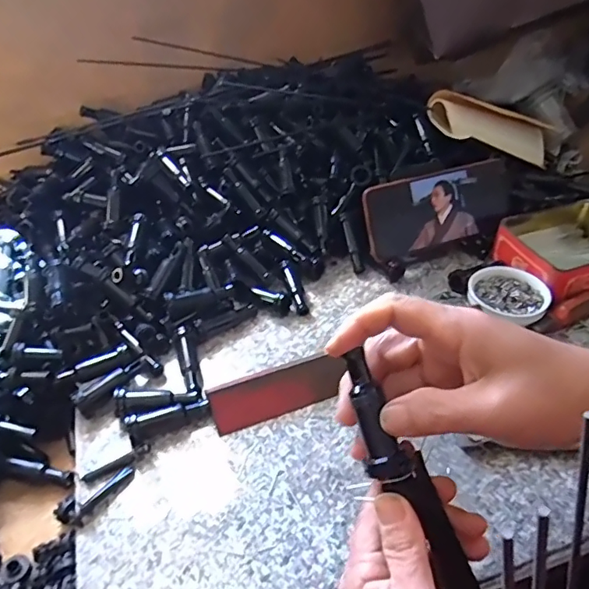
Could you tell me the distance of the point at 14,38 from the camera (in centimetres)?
58.3

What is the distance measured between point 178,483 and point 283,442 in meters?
0.08

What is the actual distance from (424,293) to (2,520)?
1.405 feet

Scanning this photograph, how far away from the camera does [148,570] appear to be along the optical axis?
0.33m

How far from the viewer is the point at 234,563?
1.094 ft

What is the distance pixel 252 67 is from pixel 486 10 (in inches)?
11.38

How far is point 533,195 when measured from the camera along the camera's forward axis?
0.60 m

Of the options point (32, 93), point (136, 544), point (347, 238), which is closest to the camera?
point (136, 544)

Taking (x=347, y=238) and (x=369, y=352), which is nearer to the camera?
(x=369, y=352)

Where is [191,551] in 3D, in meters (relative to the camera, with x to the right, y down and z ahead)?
(-0.069, 0.172, 0.341)

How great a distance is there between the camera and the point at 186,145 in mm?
608

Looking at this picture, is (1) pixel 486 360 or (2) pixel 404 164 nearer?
(1) pixel 486 360

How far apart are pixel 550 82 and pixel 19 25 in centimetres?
70.4

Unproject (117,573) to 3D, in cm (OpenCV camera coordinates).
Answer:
(-11.5, 18.1, 33.2)

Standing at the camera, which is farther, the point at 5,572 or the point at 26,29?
the point at 26,29

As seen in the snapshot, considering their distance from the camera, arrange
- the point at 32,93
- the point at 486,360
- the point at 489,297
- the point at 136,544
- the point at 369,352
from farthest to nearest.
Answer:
the point at 32,93
the point at 489,297
the point at 136,544
the point at 369,352
the point at 486,360

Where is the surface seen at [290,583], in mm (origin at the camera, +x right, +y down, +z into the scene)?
(-2, 183, 324)

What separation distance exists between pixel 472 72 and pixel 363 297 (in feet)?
1.34

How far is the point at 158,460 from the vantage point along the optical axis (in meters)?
0.39

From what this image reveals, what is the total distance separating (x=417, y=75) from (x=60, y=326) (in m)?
0.60

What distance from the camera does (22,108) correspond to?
62.9cm

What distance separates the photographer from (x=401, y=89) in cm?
71.5

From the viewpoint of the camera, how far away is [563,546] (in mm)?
334
